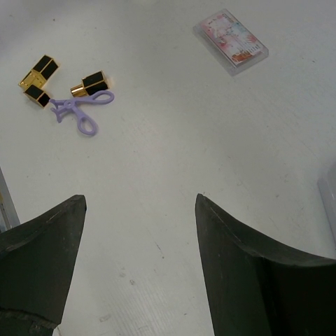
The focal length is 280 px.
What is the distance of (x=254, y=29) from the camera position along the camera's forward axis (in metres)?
0.447

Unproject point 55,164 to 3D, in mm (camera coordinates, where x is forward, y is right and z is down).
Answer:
(412, -173, -5)

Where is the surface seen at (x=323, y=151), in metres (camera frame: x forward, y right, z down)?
(0.355, 0.195, -0.021)

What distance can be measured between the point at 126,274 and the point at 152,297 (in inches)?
1.65

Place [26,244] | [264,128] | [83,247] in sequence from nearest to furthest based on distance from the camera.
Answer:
[26,244] → [83,247] → [264,128]

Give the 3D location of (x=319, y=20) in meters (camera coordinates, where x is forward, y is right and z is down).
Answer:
(0.432, 0.231, -0.225)

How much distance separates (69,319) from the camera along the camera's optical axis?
32.4cm

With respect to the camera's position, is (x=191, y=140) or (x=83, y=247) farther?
(x=191, y=140)

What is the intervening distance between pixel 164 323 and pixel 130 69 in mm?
379

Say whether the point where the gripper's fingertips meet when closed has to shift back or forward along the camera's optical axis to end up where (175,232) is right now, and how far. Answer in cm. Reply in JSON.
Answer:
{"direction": "forward", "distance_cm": 19.6}

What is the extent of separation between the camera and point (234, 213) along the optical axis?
343 millimetres

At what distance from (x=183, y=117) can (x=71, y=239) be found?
31.0cm

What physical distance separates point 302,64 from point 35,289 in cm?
44.4

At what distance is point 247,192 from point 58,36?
1.508 ft

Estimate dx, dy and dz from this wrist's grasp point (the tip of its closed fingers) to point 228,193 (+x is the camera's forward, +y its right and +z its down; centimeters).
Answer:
(20.5, 9.1, 1.4)

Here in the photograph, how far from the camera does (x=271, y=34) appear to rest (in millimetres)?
438

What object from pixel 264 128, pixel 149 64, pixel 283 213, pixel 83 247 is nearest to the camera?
pixel 283 213

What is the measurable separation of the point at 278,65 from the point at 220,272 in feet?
1.295

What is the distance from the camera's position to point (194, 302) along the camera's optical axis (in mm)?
311

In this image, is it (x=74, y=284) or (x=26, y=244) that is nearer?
(x=26, y=244)

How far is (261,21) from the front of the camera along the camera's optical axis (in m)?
0.451

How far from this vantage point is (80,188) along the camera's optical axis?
1.278 feet

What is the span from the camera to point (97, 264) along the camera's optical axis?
344 mm

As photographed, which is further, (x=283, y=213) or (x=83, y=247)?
(x=83, y=247)

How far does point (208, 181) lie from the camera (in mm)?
364

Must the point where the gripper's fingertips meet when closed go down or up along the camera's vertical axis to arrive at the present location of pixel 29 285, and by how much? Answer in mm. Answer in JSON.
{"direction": "down", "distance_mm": 18}

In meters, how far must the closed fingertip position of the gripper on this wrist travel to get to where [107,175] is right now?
0.253
